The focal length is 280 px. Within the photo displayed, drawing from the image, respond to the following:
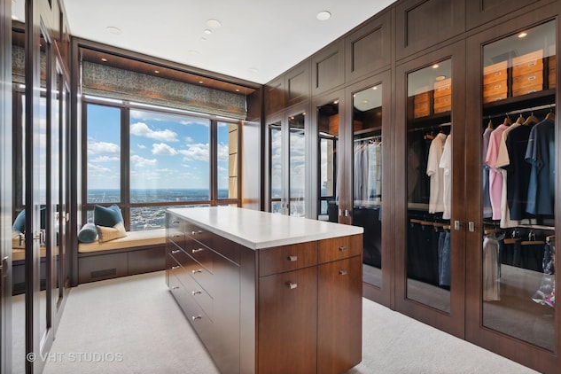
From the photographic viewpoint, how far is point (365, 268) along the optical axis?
10.3 ft

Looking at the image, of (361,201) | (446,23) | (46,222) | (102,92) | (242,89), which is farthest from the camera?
(242,89)

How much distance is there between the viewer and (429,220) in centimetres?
259

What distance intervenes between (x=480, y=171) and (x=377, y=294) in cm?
157

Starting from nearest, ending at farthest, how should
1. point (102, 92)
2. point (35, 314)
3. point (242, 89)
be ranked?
point (35, 314) → point (102, 92) → point (242, 89)

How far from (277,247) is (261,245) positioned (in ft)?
0.37

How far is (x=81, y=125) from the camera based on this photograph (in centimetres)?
399

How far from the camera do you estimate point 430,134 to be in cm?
260

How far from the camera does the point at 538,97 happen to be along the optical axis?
1.93 m

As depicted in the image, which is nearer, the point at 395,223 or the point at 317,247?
the point at 317,247

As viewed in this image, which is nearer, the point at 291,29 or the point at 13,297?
the point at 13,297

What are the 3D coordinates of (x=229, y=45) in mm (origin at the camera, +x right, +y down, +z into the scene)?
(-663, -1855, 3684)

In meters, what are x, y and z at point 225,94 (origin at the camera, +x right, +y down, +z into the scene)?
(-1.00, -1.69, 5.12)

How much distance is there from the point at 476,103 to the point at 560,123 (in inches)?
21.3

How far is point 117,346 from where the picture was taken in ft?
7.11

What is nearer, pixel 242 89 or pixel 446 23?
pixel 446 23

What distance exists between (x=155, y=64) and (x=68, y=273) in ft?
9.90

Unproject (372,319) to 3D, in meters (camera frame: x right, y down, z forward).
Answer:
(0.86, 1.24, 2.61)

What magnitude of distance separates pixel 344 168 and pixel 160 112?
3331mm

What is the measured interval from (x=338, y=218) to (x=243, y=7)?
8.41 feet

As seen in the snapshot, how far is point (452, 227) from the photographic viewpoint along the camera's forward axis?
236 centimetres

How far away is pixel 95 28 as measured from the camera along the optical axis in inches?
129

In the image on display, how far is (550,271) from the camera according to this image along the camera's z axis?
1.88 m
